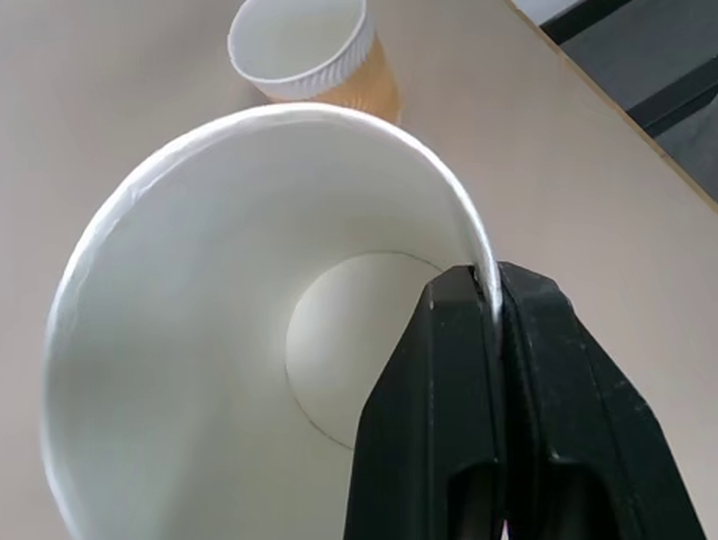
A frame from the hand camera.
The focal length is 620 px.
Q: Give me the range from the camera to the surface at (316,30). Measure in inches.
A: approximately 11.8 inches
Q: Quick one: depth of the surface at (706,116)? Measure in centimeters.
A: approximately 41.4 centimeters
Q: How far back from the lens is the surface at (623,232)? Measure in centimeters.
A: approximately 28.3 centimeters
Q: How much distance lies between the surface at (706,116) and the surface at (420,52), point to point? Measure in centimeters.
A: approximately 21.8 centimeters
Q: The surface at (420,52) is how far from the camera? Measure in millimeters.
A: approximately 366 millimeters
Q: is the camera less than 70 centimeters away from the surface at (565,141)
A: yes
